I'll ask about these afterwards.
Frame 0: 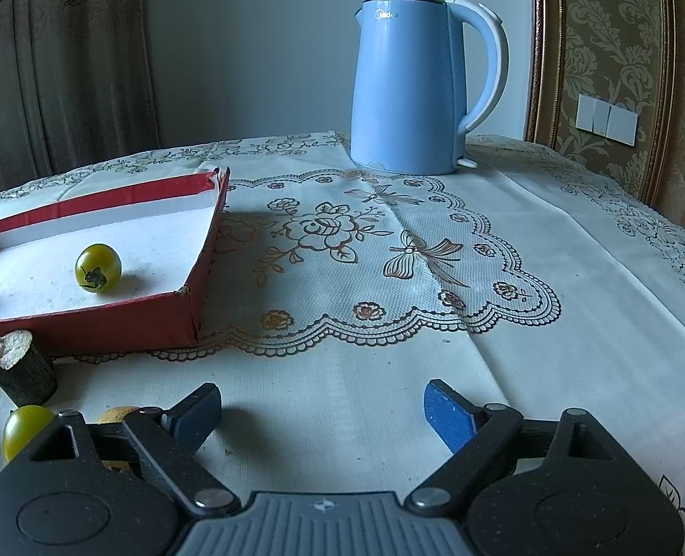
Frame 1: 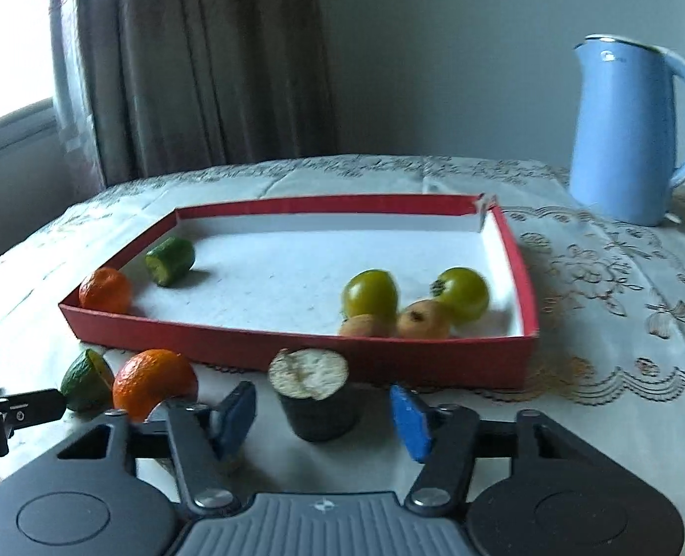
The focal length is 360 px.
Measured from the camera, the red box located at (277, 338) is 170 millimetres away.
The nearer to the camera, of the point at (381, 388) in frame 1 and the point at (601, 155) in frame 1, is the point at (381, 388) in frame 1.
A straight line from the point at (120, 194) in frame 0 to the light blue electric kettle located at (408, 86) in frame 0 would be 327 millimetres long.
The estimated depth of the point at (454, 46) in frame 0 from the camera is 358 millimetres.
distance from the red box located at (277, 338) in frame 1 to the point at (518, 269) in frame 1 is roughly 146 millimetres
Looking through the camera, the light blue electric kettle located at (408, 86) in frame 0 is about 381 millimetres away.
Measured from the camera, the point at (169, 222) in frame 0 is 297 millimetres away.
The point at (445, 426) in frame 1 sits 82 millimetres from the camera.
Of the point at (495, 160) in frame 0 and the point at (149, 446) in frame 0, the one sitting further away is the point at (495, 160) in frame 0.
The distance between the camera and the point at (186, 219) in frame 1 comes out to 366 millimetres.
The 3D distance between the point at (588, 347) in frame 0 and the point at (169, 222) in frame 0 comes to 331 millimetres.
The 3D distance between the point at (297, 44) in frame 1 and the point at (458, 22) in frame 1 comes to 550 millimetres.
